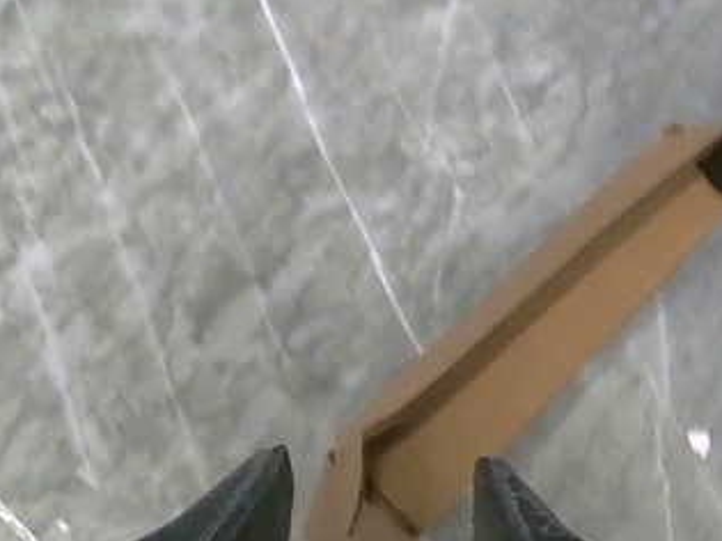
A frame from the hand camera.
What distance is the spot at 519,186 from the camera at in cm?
32.2
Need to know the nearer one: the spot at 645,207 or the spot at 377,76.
spot at 645,207
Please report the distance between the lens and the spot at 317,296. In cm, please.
29.1
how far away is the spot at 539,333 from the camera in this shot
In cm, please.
22.7
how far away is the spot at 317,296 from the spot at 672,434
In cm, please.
12.8
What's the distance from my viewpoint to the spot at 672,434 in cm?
29.3
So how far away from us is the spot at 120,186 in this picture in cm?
29.4
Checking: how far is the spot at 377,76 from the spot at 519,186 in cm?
6.4
